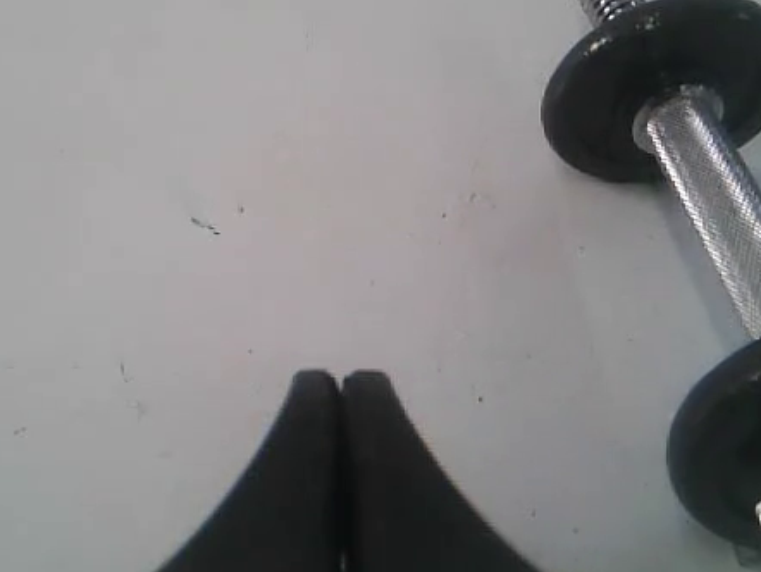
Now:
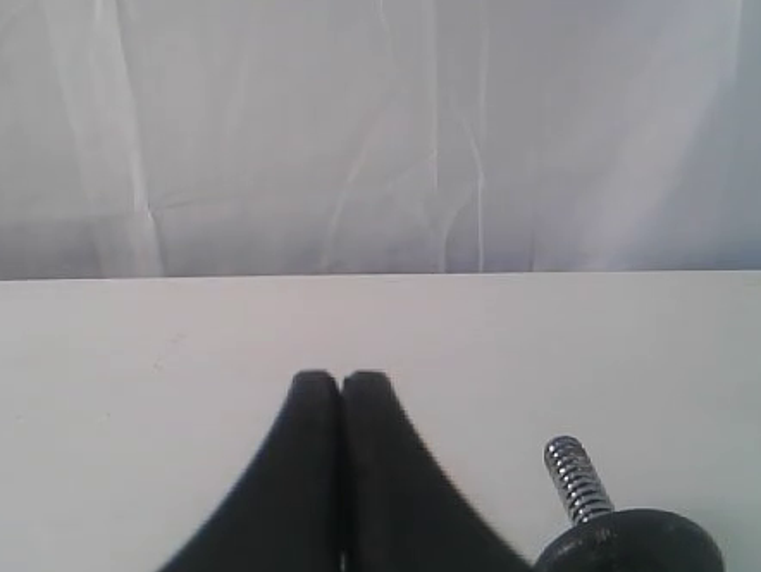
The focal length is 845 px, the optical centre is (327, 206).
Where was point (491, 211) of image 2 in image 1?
out of view
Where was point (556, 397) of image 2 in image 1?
out of view
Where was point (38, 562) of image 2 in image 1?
out of view
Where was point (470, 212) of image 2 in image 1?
out of view
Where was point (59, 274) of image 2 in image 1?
out of view
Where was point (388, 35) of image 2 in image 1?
out of view
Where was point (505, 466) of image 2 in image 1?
[511, 8]
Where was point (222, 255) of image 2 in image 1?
out of view
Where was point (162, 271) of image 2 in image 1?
out of view
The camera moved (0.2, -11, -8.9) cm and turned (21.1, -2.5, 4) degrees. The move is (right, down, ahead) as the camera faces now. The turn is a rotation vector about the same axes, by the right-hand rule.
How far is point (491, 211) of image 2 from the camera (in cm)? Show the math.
Same point in image 1: out of view, so can't triangulate
Estimated depth ≈ 79.9 cm
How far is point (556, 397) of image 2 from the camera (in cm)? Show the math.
Same point in image 1: out of view, so can't triangulate
Estimated depth ≈ 61.3 cm
